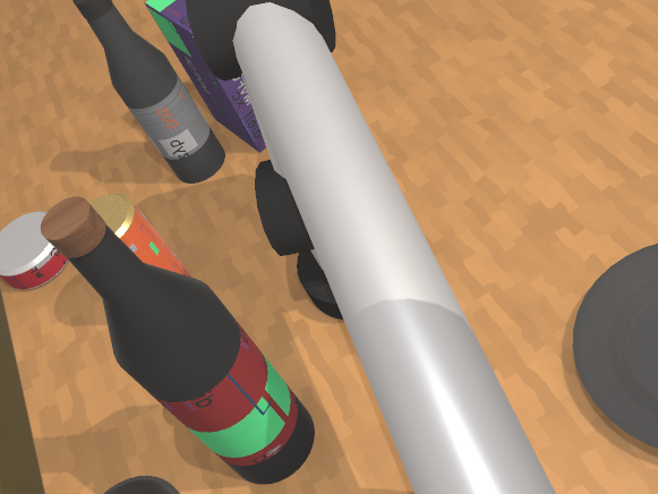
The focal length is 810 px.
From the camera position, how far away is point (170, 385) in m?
0.522

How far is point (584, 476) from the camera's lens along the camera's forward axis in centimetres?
57.2

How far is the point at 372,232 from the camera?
447 mm

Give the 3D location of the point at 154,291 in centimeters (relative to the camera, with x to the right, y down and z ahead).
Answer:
(-10.5, 2.7, 49.4)

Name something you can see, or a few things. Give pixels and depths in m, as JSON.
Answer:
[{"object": "bottle", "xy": [187, 350], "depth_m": 0.508}, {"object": "can", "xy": [25, 254], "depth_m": 0.863}]

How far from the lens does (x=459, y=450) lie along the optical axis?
37.5 cm

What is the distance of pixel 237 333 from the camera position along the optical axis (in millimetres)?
551

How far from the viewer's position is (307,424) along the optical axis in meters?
0.652

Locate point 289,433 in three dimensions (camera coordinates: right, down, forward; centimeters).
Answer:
(-3.0, 14.2, 62.2)

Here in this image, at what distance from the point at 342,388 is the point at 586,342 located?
0.663 ft

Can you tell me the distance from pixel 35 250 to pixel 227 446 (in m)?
0.380

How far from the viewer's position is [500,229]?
0.725 meters

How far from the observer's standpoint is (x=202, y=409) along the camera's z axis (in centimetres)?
54.9
